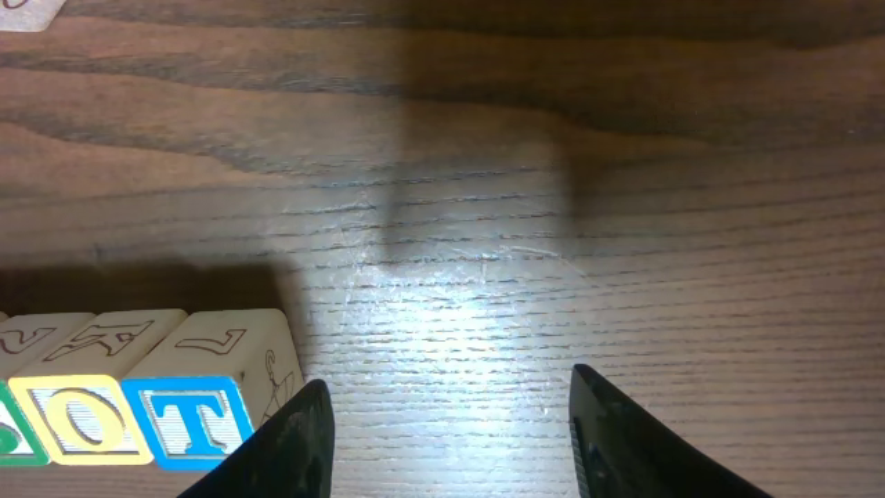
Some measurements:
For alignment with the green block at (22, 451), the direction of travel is left.
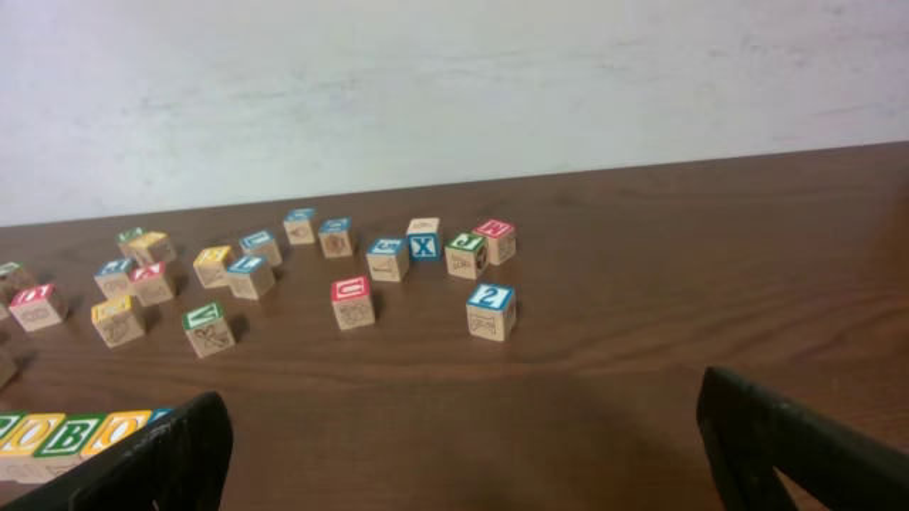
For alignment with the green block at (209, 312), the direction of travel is left.
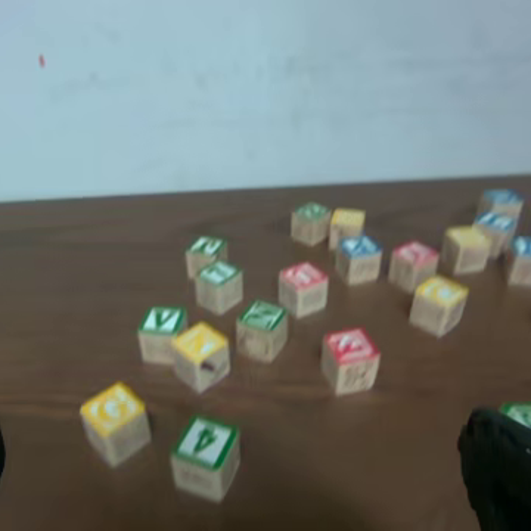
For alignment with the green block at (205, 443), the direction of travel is left.
